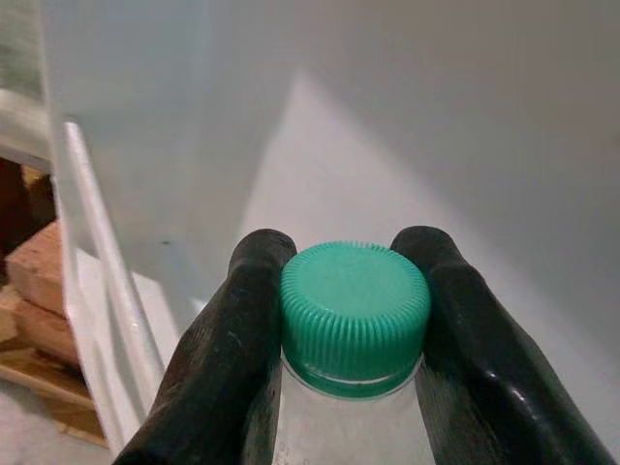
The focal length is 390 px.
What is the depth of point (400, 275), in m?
0.08
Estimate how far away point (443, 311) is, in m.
0.07
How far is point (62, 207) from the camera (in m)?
0.27
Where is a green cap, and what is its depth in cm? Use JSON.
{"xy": [356, 299], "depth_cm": 7.0}
